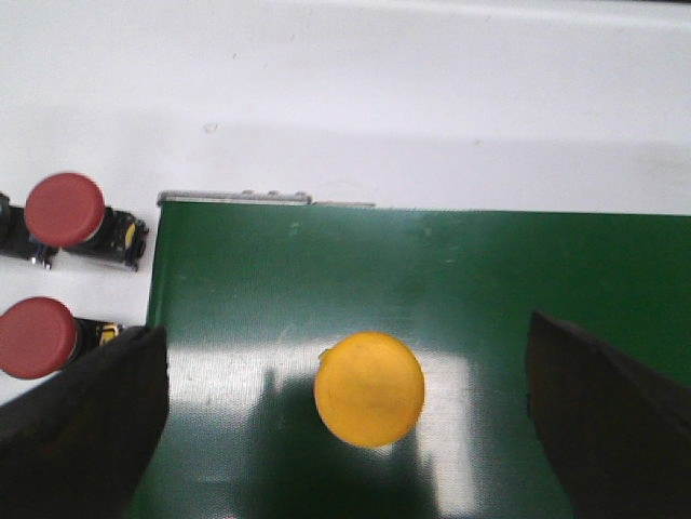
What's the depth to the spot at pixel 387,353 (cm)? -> About 15.8 cm
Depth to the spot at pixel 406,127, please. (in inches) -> About 14.2 in
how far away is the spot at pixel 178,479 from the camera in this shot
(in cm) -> About 23.6 cm
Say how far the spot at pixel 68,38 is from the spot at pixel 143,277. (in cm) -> About 18.3 cm
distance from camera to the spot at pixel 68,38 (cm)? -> About 37.2 cm
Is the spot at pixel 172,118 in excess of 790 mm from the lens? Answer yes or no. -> No
